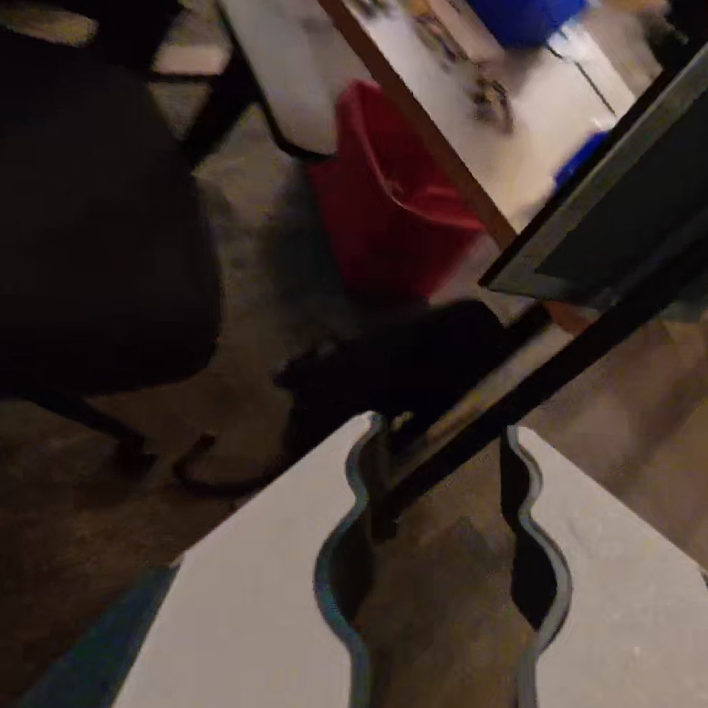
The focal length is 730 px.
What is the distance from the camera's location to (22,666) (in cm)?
102.3

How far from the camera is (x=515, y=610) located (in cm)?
152.2

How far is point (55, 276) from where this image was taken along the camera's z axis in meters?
0.77

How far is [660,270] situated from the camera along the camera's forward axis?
1.631 feet

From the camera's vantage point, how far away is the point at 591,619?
79 millimetres
